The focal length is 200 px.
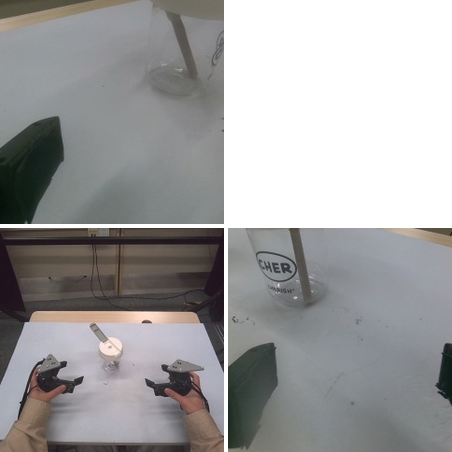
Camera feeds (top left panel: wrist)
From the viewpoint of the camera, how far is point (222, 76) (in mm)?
235

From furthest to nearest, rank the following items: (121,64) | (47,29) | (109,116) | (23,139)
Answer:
(47,29)
(121,64)
(109,116)
(23,139)

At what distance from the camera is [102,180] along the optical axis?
0.478 feet

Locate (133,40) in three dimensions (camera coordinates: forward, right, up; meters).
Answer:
(0.291, 0.032, 0.103)

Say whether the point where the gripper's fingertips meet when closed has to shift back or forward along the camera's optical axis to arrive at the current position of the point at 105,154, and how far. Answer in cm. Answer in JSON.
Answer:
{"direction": "forward", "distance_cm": 4.8}

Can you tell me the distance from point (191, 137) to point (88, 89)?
114mm

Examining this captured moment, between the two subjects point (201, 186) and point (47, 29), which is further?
point (47, 29)

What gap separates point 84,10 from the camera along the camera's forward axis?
43.0cm

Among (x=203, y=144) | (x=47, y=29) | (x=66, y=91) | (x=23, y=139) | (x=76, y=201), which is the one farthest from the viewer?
(x=47, y=29)

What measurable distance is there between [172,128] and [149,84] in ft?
0.206

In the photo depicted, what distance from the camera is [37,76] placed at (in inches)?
9.07

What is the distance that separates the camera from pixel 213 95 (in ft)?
0.688

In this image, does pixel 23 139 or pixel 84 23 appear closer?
pixel 23 139

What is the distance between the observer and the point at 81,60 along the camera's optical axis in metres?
0.253

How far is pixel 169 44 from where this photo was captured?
0.546ft

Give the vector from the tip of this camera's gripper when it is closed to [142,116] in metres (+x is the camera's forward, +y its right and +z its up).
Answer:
(0.077, 0.008, 0.004)

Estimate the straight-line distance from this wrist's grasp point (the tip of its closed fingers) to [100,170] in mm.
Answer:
60

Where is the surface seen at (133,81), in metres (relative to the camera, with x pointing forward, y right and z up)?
(0.224, 0.025, 0.034)

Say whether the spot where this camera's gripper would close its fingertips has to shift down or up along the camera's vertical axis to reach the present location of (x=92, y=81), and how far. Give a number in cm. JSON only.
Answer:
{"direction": "up", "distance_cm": 4.1}

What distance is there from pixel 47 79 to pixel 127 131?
108mm

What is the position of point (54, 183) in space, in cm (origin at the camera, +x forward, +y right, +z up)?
(14.5, -3.9, -5.0)

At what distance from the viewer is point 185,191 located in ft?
0.454

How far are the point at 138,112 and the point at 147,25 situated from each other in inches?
7.92

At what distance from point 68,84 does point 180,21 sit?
5.02 inches

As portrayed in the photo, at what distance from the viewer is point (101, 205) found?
0.438 ft

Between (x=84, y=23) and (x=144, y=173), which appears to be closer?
(x=144, y=173)

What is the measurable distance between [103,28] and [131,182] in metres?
0.252
